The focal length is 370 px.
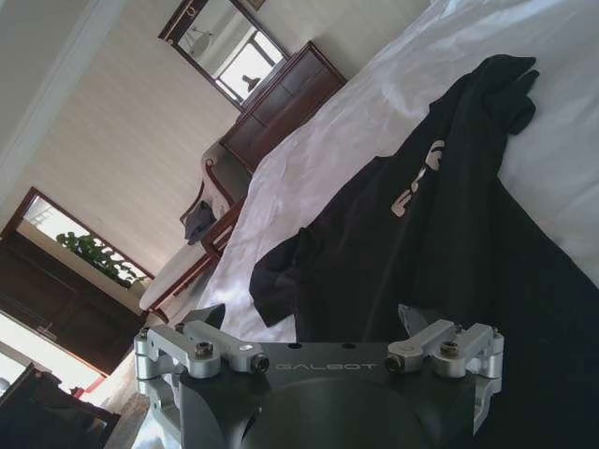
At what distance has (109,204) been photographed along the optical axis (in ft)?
13.701

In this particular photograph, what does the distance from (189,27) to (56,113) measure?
5.568 ft

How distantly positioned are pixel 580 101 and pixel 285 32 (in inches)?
132.01

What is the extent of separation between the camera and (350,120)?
1008 millimetres

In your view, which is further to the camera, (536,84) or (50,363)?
(50,363)

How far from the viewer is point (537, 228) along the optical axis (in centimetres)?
27.9

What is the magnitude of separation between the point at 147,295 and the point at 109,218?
1086mm

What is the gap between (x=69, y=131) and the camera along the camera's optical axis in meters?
3.808

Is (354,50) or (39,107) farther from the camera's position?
(39,107)

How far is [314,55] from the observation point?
2.907 metres

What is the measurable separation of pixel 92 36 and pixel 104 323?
3273 mm

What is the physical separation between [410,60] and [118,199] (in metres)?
3.969

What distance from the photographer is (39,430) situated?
265.3 cm

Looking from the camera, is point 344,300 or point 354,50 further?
point 354,50

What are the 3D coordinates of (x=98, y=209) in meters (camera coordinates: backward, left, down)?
(-4.211, 2.272, -0.209)

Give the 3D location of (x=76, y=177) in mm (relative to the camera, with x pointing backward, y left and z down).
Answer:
(-4046, 2437, -556)

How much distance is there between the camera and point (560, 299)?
0.764ft

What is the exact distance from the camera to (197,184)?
3.996 m

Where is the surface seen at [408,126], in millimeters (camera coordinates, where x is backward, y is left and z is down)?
(-660, -204, -181)

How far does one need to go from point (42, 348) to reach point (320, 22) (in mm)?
4614

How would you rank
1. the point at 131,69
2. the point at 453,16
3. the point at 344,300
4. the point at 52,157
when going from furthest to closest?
the point at 52,157
the point at 131,69
the point at 453,16
the point at 344,300

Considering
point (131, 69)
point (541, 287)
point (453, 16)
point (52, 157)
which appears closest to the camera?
point (541, 287)

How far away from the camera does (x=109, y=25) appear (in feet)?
10.922
